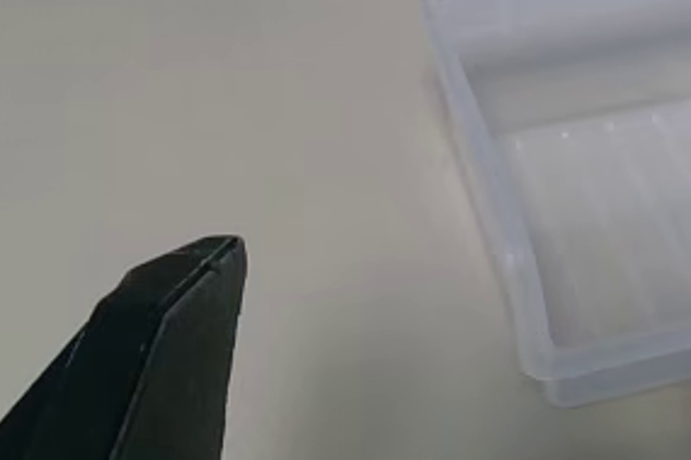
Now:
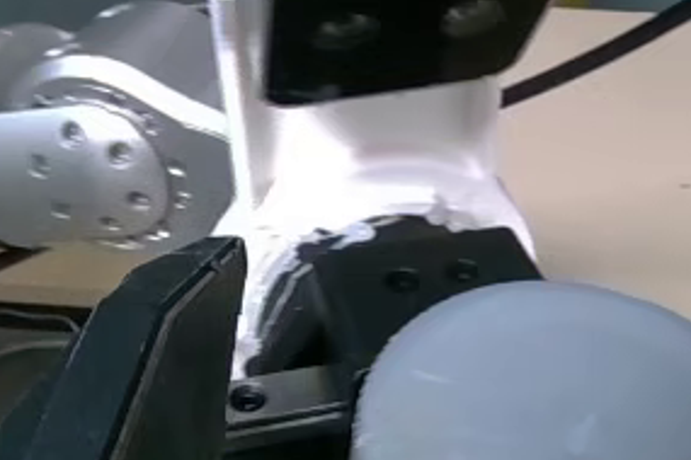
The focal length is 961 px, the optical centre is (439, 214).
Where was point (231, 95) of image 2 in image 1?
out of view
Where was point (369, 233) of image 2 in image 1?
out of view
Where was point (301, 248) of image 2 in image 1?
out of view
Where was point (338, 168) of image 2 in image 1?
out of view
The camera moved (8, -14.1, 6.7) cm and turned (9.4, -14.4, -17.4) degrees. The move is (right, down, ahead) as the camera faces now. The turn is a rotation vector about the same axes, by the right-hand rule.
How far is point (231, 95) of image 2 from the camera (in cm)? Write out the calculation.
In image 1: out of view, so can't triangulate
Depth by eye ~ 16.2 cm
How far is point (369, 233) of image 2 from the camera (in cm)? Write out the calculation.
In image 1: out of view, so can't triangulate
Depth by eye ~ 16.3 cm
